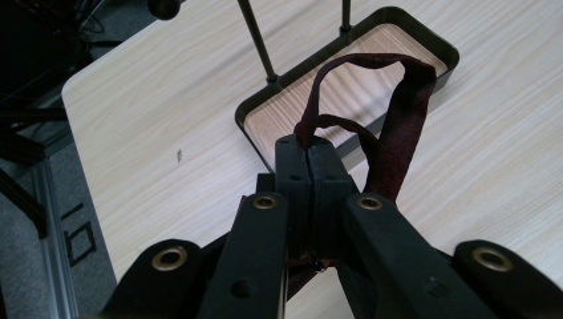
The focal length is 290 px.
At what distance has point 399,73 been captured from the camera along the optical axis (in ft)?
0.921

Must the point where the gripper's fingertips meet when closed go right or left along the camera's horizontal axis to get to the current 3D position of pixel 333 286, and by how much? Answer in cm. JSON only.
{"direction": "right", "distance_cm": 3.3}

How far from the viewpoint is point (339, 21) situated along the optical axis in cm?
33.5

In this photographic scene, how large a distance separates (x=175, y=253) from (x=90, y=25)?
69.82 inches

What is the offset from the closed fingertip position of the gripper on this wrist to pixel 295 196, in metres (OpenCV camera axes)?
(-0.006, 0.009, -0.026)

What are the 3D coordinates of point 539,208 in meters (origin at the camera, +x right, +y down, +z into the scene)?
(0.204, 0.038, 0.226)

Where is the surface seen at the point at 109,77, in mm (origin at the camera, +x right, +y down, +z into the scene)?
(-234, -111, 389)

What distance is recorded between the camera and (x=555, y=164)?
23.4 cm

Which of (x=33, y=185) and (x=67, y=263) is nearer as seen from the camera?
(x=67, y=263)

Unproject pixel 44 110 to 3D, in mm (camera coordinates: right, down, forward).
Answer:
(-910, -187, 1097)

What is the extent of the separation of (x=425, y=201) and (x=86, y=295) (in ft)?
3.625

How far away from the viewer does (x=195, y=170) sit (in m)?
0.306

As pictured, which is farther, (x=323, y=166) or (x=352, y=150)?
(x=352, y=150)

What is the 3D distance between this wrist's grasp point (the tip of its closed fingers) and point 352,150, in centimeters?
17.2

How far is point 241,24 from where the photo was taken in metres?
0.370

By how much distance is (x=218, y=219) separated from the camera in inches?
11.05

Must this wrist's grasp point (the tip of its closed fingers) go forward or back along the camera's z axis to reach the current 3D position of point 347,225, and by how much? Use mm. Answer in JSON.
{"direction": "back", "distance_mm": 36}

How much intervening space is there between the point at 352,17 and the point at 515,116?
19.5 cm

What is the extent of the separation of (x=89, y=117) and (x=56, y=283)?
3.042ft

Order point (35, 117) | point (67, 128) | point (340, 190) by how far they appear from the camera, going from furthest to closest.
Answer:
point (67, 128)
point (35, 117)
point (340, 190)

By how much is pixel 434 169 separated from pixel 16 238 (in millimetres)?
1428

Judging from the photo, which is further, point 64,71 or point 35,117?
point 64,71

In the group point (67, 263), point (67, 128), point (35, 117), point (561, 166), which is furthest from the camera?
point (67, 128)

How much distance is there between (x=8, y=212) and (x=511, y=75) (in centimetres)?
157.5

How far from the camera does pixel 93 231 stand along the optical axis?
1016mm

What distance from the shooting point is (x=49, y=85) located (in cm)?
125.3

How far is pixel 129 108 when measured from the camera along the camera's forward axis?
14.19 inches
